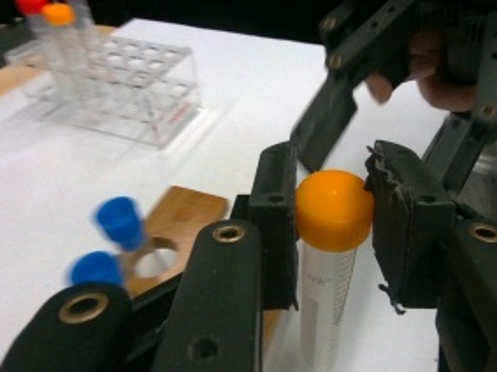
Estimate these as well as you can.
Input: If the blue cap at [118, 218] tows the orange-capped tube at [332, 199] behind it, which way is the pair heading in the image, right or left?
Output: Left
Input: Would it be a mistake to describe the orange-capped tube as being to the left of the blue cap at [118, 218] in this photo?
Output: Yes
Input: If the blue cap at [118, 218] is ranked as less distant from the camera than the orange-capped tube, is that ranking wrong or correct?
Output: Wrong
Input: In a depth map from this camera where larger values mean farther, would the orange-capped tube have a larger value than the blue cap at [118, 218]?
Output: No
